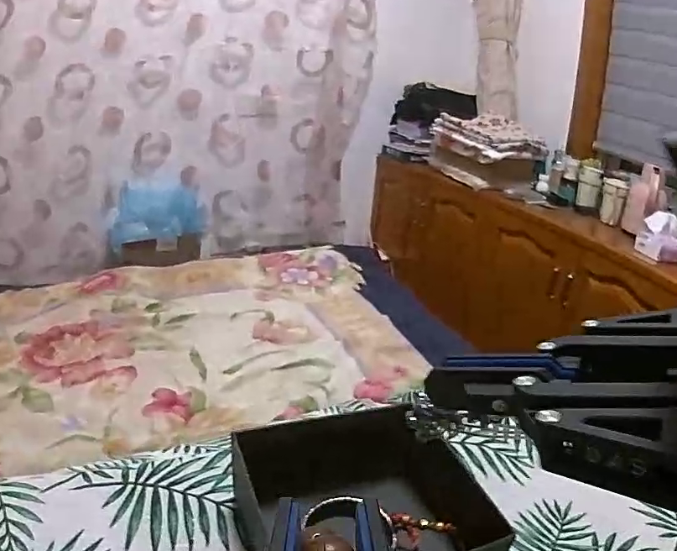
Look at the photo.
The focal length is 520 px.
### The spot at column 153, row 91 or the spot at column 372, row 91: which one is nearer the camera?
spot at column 153, row 91

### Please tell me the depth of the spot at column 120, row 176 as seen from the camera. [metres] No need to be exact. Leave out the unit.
1.9

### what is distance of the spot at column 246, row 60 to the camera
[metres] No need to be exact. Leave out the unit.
2.0

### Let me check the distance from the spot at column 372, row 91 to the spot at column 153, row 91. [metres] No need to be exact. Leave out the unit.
0.9

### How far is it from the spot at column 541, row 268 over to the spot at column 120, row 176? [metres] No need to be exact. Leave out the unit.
1.6

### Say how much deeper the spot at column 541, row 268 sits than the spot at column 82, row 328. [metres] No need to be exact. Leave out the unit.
0.5

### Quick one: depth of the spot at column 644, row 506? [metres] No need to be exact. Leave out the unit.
0.3

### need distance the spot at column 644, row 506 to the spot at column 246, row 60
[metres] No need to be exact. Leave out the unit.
2.0

